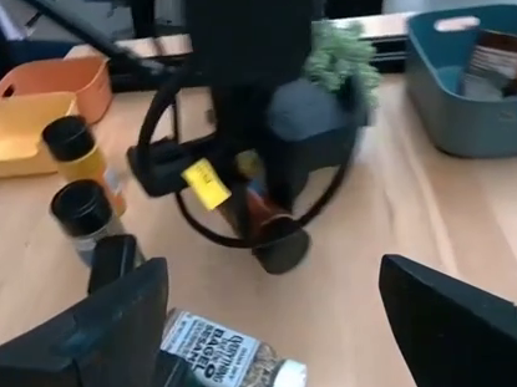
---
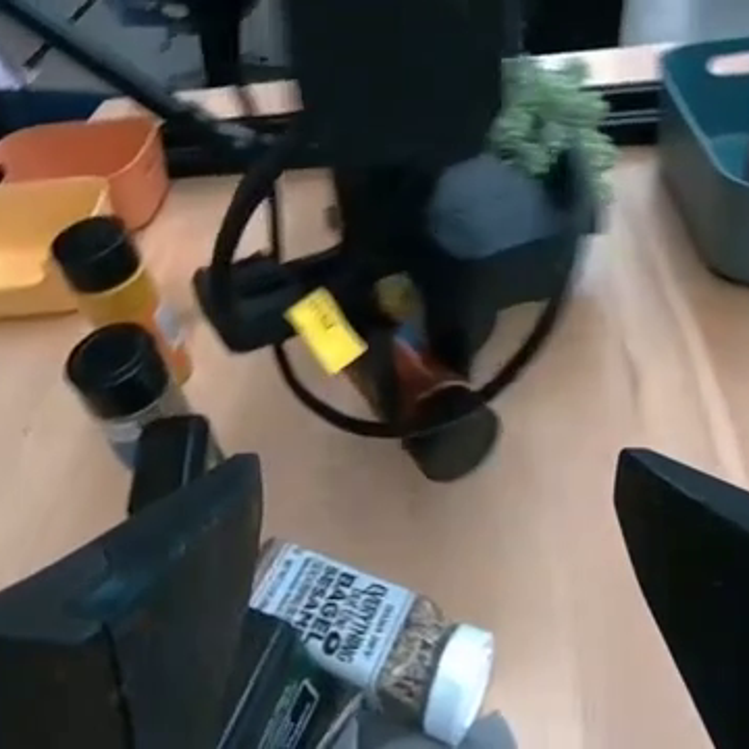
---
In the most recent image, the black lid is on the left.
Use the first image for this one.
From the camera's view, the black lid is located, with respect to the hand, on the left.
